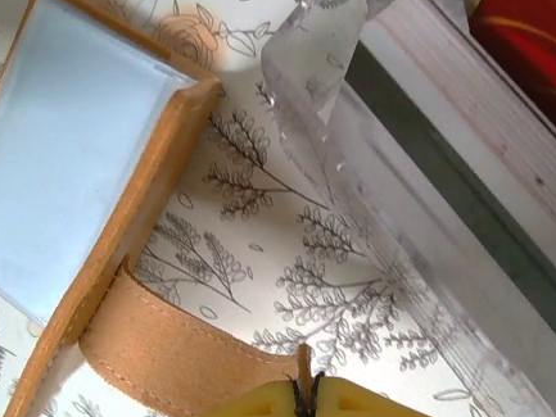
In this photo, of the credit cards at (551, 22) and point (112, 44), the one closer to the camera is the credit cards at (551, 22).
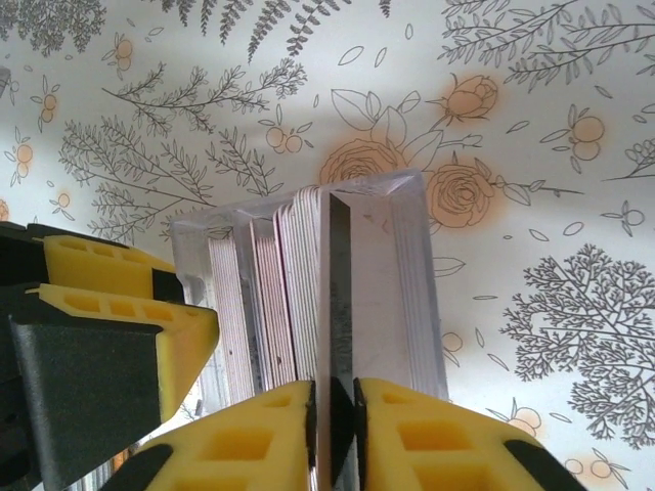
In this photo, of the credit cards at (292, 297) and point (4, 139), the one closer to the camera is the credit cards at (292, 297).
